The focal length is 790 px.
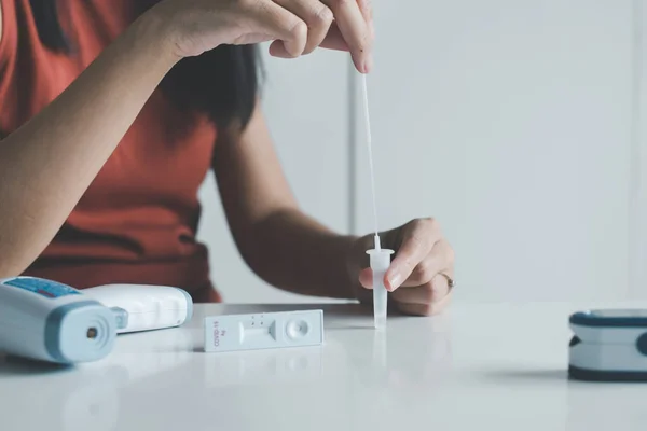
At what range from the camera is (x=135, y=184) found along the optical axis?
41.1 inches

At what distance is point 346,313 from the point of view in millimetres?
781

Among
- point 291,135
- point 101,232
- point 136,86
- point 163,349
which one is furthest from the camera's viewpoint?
point 291,135

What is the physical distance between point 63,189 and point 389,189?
1271 mm

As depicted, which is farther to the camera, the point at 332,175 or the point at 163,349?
the point at 332,175

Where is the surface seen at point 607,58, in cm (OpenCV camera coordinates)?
(68, -38, 190)

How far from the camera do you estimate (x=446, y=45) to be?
1869 mm

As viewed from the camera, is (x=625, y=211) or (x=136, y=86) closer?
(x=136, y=86)

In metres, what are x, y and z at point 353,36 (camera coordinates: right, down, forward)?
(0.03, -0.16, 0.71)

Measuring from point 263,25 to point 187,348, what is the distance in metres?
0.28

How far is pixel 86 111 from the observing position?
71cm

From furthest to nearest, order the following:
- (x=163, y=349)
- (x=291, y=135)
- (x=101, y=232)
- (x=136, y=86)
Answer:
(x=291, y=135), (x=101, y=232), (x=136, y=86), (x=163, y=349)

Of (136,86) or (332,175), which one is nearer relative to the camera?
(136,86)

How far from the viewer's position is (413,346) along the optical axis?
630mm

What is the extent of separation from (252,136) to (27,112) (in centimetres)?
31

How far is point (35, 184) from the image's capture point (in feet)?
2.28

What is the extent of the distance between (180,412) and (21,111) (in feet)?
2.19

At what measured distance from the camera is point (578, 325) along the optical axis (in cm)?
49

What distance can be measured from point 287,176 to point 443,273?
110 cm

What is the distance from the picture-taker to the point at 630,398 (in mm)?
470

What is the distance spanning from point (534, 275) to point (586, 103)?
1.42 ft

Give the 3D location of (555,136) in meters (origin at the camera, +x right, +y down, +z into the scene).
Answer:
(0.56, -0.19, 1.90)

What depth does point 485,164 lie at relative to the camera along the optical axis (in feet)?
6.23
